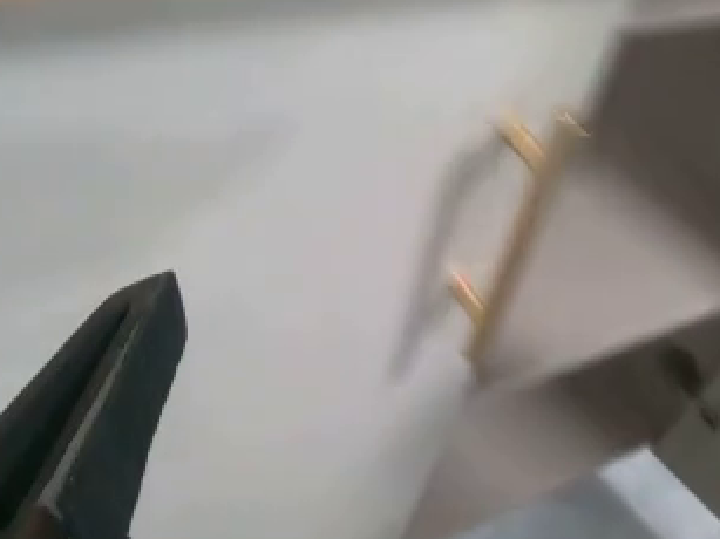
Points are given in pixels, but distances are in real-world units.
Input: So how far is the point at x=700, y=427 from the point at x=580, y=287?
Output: Approximately 12.3 inches.
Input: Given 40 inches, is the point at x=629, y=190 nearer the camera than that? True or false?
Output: True.
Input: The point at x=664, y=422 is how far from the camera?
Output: Approximately 33.8 inches.
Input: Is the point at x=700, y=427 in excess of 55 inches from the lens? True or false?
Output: False.
